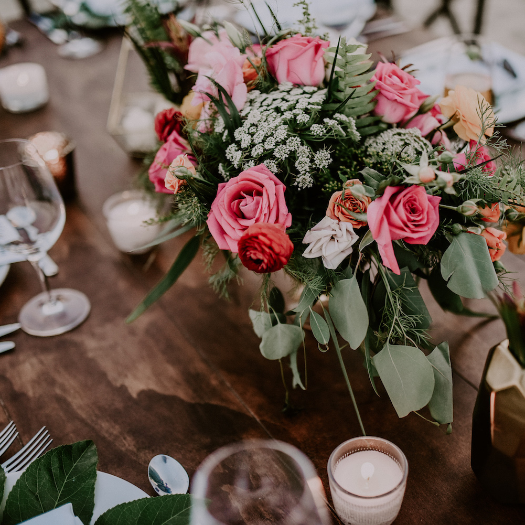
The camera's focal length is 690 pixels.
- What would you say the width of the glass votive candle holder at pixel [131, 220] is?
- Roughly 54mm.
- How long is the white flower cluster at pixel [285, 131] in actual size?
- Roughly 107mm.
- Out of the white flower cluster at pixel [285, 131] and the wine glass at pixel [25, 225], which one is the farther away?
- The wine glass.
